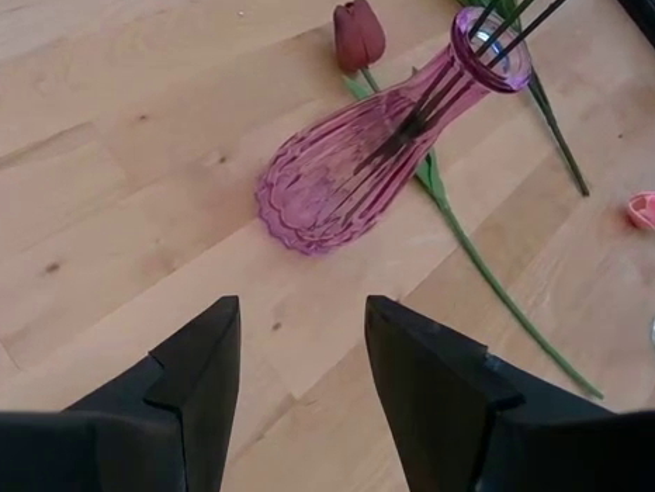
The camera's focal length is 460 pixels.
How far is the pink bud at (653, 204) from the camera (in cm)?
41.2
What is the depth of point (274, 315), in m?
0.258
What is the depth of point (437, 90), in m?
0.170
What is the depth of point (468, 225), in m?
0.341
